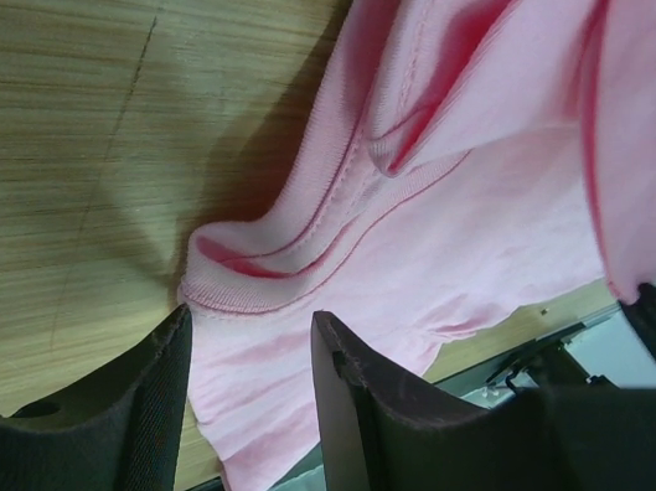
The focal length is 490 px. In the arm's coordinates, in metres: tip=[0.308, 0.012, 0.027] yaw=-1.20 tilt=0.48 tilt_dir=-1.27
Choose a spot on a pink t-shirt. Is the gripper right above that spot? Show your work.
Pink t-shirt: pixel (480, 97)
Going straight down, the gripper lands at: (244, 298)
Gap right in the picture ≈ 0.052 m
Gap up in the picture ≈ 0.066 m
Picture right, in the arm's axes = (cos(yaw), sin(yaw)) = (cos(-1.20), sin(-1.20)) = (0.362, -0.932)
Picture up, in the arm's axes = (-sin(yaw), cos(yaw)) = (0.932, 0.362)
Move = gap right × picture right + gap up × picture up = 0.052 × (0.362, -0.932) + 0.066 × (0.932, 0.362) = (0.080, -0.025) m
Goal = tip + move = (0.308, 0.012) + (0.080, -0.025) = (0.388, -0.013) m
Length of the move = √(0.080² + (-0.025)²) = 0.084 m
Lined up (within 0.02 m)? 0.084 ≥ 0.02, so no
